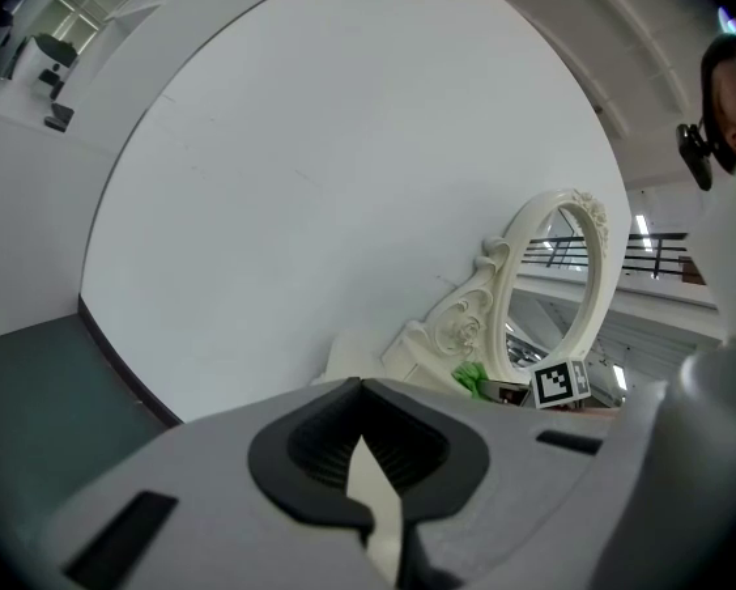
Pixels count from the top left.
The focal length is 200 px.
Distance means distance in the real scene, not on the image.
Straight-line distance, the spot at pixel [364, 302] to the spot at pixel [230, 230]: 37.3 centimetres.
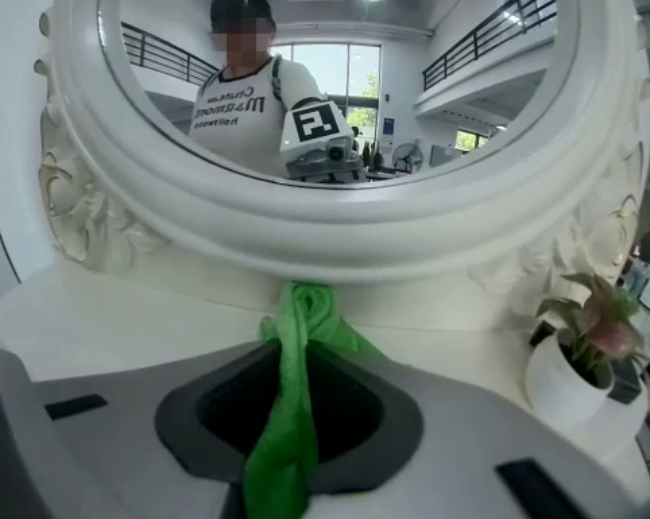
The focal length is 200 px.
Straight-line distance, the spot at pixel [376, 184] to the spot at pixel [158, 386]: 14.0 centimetres.
